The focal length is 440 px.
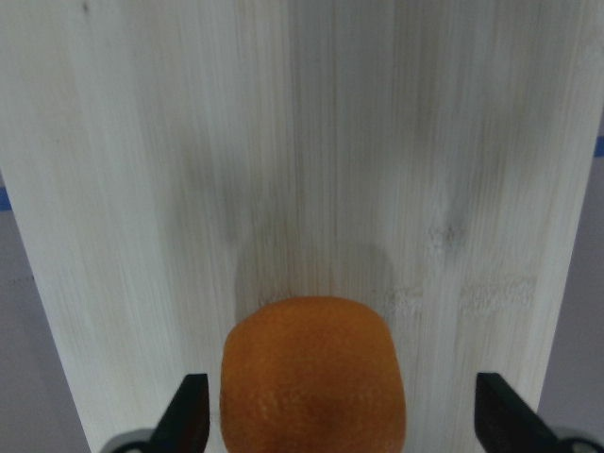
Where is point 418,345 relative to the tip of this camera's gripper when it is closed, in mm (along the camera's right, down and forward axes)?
(43, 0, 51)

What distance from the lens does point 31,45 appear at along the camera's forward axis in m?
0.142

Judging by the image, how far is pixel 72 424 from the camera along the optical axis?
0.217 m

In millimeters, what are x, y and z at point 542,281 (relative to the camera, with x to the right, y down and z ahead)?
(112, 26, 206)

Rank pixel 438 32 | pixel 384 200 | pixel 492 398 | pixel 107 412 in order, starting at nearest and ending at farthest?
pixel 492 398 < pixel 438 32 < pixel 384 200 < pixel 107 412

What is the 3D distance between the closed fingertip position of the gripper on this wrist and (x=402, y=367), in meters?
0.067

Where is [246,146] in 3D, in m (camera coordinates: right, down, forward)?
(-0.022, -0.030, 0.163)

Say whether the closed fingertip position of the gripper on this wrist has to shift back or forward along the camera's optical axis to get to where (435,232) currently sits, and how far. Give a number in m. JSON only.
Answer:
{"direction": "forward", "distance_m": 0.027}

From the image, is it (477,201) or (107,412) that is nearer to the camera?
(477,201)

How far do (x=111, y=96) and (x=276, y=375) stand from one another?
110mm

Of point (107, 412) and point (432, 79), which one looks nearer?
point (432, 79)

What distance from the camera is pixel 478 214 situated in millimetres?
187

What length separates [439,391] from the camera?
226 mm

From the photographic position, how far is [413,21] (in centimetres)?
15.4

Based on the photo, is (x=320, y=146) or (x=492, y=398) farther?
(x=320, y=146)

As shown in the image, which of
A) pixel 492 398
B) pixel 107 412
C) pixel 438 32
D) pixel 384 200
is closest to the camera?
pixel 492 398

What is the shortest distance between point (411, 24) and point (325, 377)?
0.410 feet

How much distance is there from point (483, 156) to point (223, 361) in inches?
5.12

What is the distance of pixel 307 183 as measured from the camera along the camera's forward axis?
0.172 meters

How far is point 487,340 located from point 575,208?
75mm

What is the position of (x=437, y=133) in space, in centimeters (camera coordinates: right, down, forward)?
(5.1, -3.6, 17.0)

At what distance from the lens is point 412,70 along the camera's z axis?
6.30 inches

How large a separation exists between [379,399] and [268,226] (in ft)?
0.253

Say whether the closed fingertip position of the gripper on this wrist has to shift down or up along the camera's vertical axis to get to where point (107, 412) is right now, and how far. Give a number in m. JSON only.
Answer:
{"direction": "down", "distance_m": 0.030}

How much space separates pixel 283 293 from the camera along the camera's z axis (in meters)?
0.191

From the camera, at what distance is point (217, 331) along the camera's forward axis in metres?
0.194

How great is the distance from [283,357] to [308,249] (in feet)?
0.167
